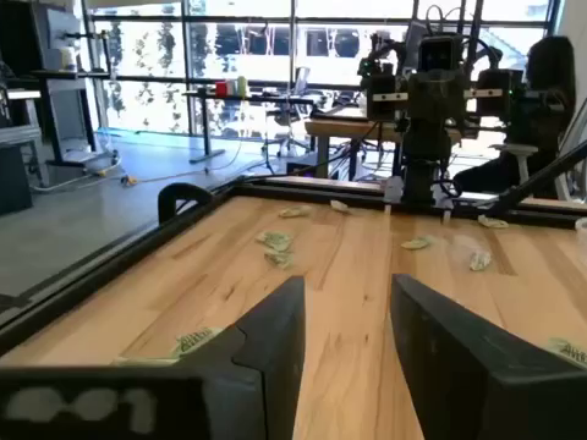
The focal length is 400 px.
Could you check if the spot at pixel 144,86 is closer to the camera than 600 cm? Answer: Yes
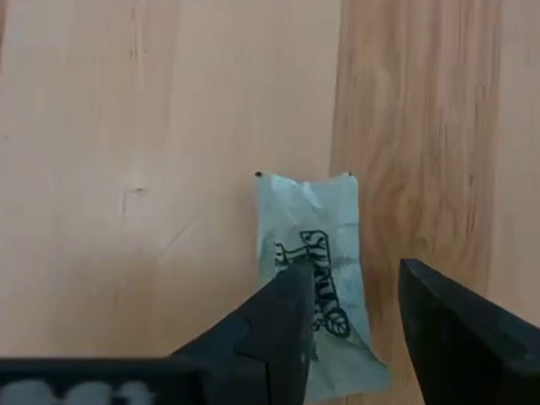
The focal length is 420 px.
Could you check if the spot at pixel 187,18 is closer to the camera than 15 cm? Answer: Yes
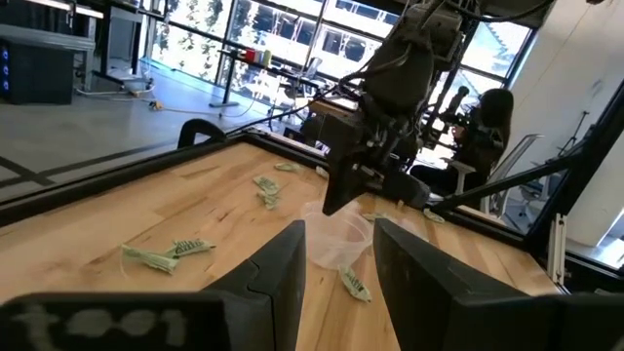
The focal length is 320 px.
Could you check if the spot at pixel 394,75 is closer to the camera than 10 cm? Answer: No
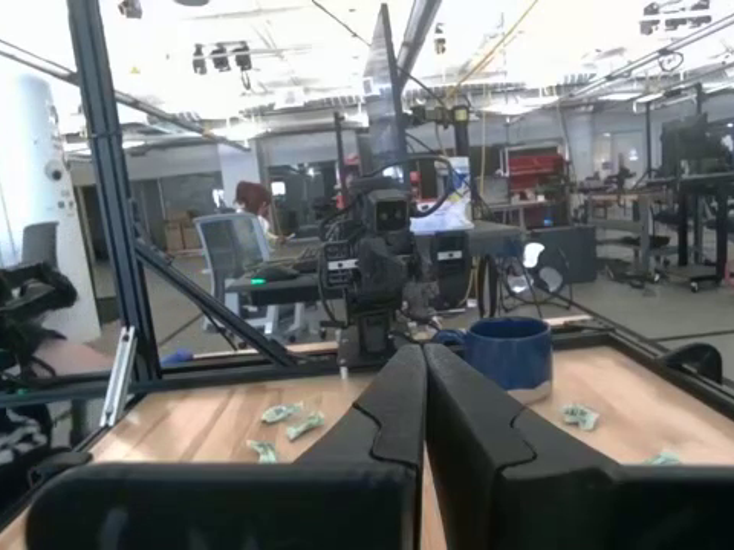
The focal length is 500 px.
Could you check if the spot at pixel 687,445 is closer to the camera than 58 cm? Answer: Yes
